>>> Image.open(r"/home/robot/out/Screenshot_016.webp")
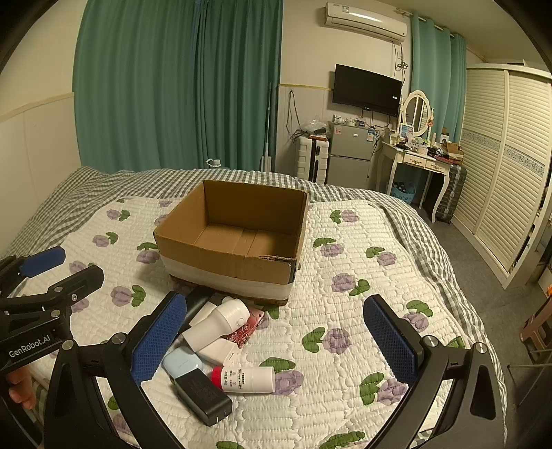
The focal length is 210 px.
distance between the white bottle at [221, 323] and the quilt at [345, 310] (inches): 7.5
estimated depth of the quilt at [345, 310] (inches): 12.2
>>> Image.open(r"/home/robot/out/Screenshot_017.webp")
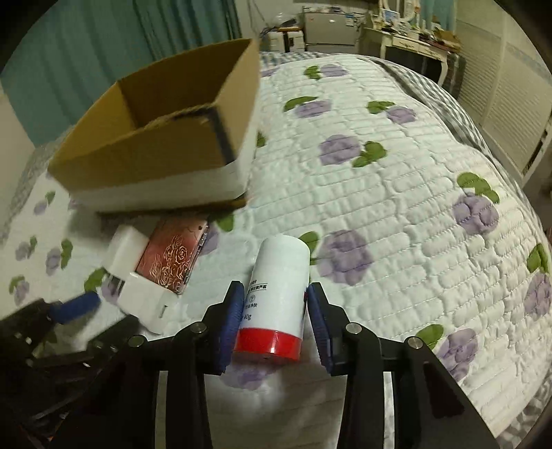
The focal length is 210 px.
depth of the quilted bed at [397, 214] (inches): 5.9
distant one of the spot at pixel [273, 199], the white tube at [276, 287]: spot at pixel [273, 199]
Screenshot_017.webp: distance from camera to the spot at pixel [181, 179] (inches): 5.8
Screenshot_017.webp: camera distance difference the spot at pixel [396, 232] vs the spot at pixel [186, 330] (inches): 2.8
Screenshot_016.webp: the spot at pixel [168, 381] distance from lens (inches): 7.9
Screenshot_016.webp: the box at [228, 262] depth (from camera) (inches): 10.8
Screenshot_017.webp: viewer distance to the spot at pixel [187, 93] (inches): 9.5
